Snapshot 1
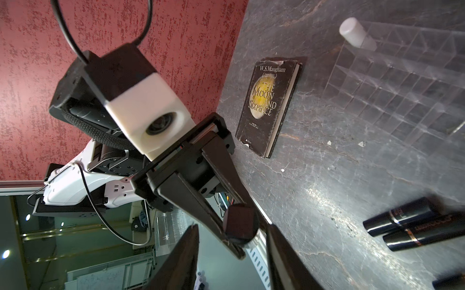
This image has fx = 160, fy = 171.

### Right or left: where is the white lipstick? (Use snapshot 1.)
Right.

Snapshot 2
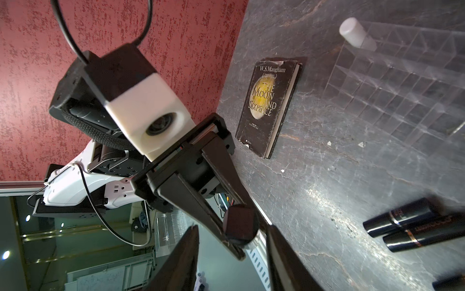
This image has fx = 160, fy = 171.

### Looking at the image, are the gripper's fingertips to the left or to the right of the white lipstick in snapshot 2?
Left.

